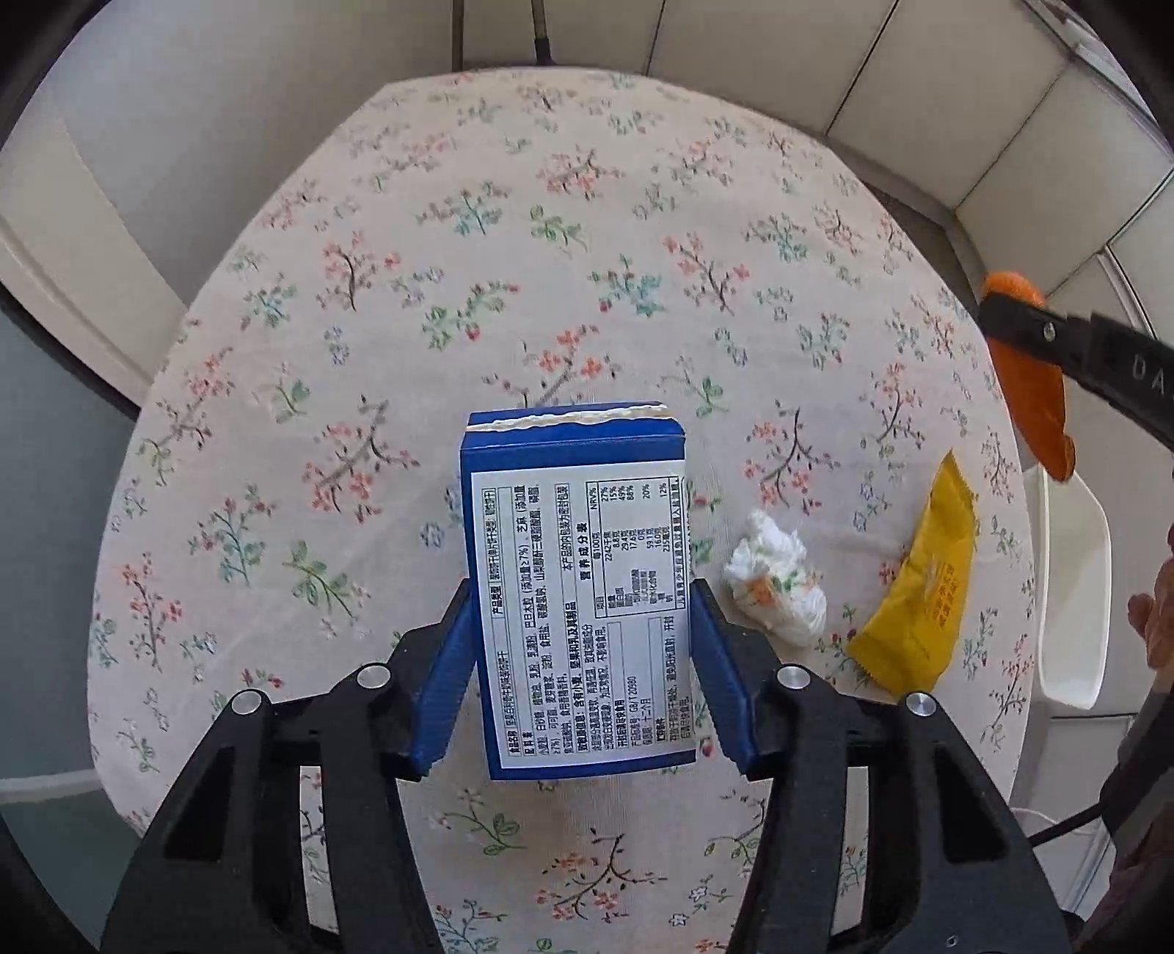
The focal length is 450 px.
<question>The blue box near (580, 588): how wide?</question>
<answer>5.3cm</answer>
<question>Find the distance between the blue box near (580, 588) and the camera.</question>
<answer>10.7cm</answer>
